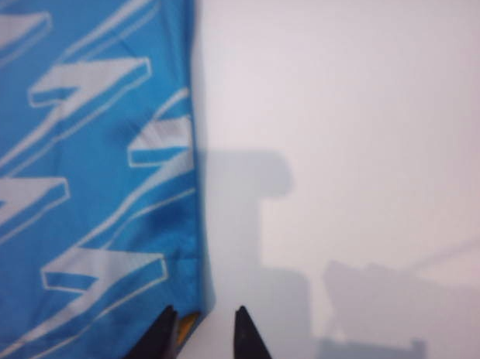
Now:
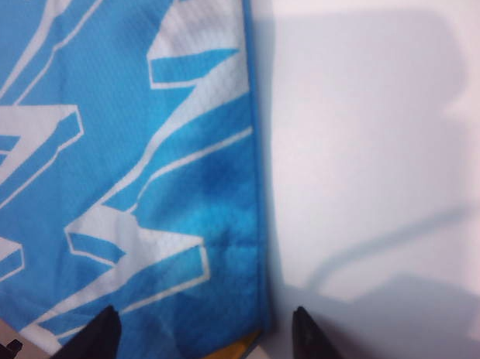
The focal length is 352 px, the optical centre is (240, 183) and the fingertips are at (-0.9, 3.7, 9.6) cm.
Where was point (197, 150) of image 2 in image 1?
[162, 200]
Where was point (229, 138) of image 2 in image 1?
[181, 194]
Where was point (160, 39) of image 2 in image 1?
[139, 139]
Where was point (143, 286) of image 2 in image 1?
[119, 292]
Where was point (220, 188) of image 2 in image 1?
[175, 223]
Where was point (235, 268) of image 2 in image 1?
[183, 272]
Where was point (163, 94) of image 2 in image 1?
[138, 169]
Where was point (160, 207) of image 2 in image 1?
[133, 238]
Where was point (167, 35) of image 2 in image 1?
[144, 137]
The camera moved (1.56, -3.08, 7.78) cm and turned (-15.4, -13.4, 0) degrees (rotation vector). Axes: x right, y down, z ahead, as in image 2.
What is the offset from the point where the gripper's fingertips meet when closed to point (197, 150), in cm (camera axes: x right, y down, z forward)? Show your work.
In image 1: (162, 200)
Lens distortion: small
Without the rotation = (162, 200) rotated by (15.4, 13.4, 0) degrees = (245, 104)
Parallax in x = 245 − 197 = 48 px
Pixels from centre = 245 − 240 = 5 px
Depth = (focal length × move right − pixels from centre × move ahead) ÷ parallax = (352 × 1.56 − 5 × 7.78) ÷ 48 = (549.12 − 38.9) ÷ 48 = 510.22 ÷ 48 = 10.6 cm
Right of the camera = (x − centre x) × depth ÷ focal length = (197 − 240) × 10.6 ÷ 352 = -1.3 cm
Down from the camera = (y − centre y) × depth ÷ focal length = (150 − 183) × 10.6 ÷ 352 = -1.0 cm
Offset = (right, down, depth) − fingertips = (-1.3, -1.0, 10.6) − (-0.9, 3.7, 9.6) = (-0.4, -4.7, 1.0) cm
Between the fingers? no
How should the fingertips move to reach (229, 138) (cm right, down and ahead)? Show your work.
In image 1: (181, 194)
Lens distortion: small
Without the rotation = (181, 194) rotated by (15.4, 13.4, 0) degrees = (264, 98)
Parallax in y = 98 − 138 = -40 px
Pixels from centre = 98 − 183 = -85 px
Depth = (focal length × move down − pixels from centre × move ahead) ÷ parallax = (352 × (-3.08) − (-85) × 7.78) ÷ (-40) = (-1084.16 − (-661.3)) ÷ (-40) = -422.86 ÷ (-40) = 10.6 cm
Right of the camera = (x − centre x) × depth ÷ focal length = (229 − 240) × 10.6 ÷ 352 = -0.3 cm
Down from the camera = (y − centre y) × depth ÷ focal length = (138 − 183) × 10.6 ÷ 352 = -1.4 cm
Offset = (right, down, depth) − fingertips = (-0.3, -1.4, 10.6) − (-0.9, 3.7, 9.6) = (0.6, -5.1, 1.0) cm
Between the fingers? no
